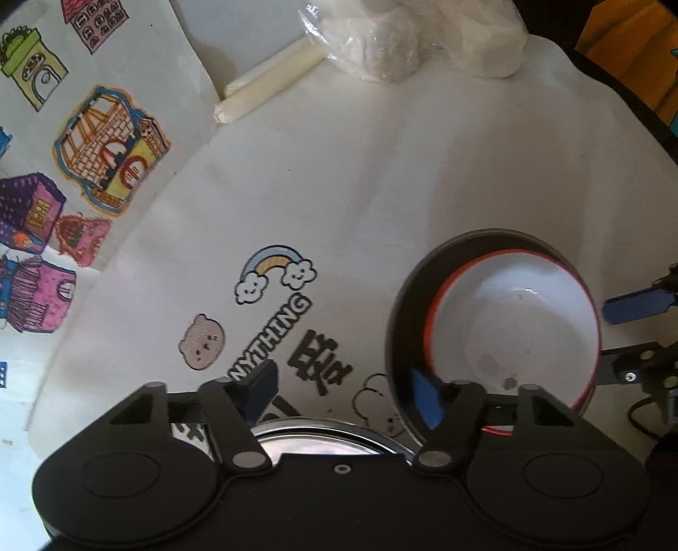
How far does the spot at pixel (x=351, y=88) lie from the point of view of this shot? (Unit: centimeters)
25.0 centimeters.
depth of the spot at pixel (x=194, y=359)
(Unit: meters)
0.212 meters.
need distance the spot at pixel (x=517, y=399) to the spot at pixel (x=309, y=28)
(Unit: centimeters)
28.5 centimeters.
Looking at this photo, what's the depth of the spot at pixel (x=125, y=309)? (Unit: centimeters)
22.6 centimeters.
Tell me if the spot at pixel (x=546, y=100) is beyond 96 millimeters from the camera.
Yep.
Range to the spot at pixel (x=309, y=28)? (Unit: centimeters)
19.4 centimeters.
